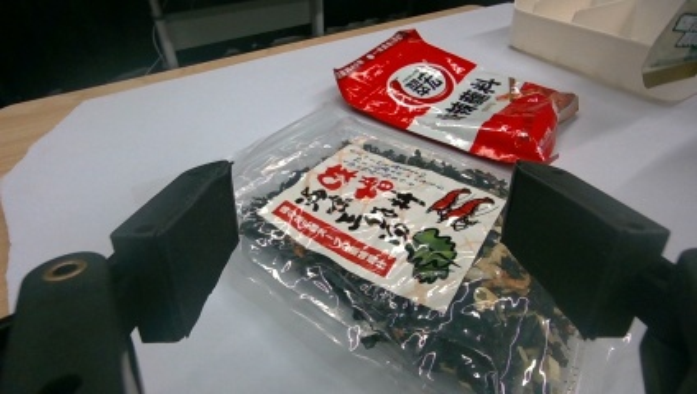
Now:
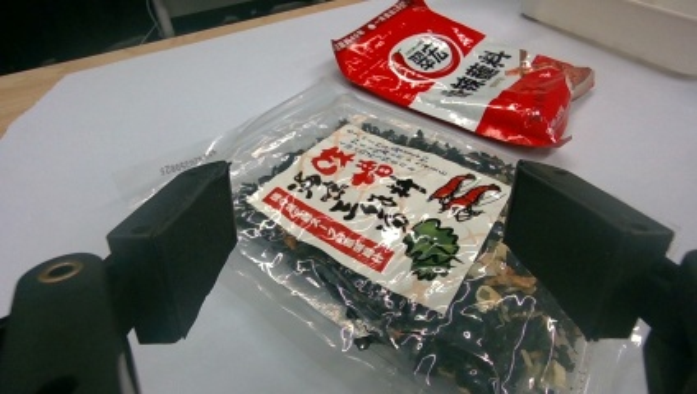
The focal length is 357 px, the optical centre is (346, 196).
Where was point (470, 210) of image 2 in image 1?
[467, 221]
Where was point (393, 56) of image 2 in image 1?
[391, 83]
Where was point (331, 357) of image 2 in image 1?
[339, 356]
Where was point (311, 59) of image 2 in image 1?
[314, 87]
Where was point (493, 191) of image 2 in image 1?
[488, 203]
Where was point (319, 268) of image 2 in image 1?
[327, 274]
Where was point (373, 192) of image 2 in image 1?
[376, 205]
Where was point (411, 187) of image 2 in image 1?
[411, 200]
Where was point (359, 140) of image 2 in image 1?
[361, 158]
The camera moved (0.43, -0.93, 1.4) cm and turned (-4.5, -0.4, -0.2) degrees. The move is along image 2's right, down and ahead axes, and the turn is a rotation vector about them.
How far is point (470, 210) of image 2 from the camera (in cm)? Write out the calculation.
Match in image 1: (467, 221)
Lens distortion: small
Corrected for the turn = (467, 221) rotated by (4.5, 0.4, 0.2) degrees = (469, 193)
Disparity in y = 193 − 210 = -17 px
Pixels from centre = 193 − 196 = -3 px
Depth = (focal length × move down − pixels from centre × move ahead) / disparity = (357 × (-0.93) − (-3) × 1.4) / (-17) = (-332.01 − (-4.2)) / (-17) = -327.81 / (-17) = 19.3 cm
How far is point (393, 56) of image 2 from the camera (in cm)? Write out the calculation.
Match in image 1: (391, 83)
Lens distortion: small
Corrected for the turn = (391, 83) rotated by (4.5, 0.4, 0.2) degrees = (395, 51)
Disparity in y = 51 − 56 = -5 px, too small to triangulate
Depth by eye ≈ 34.0 cm
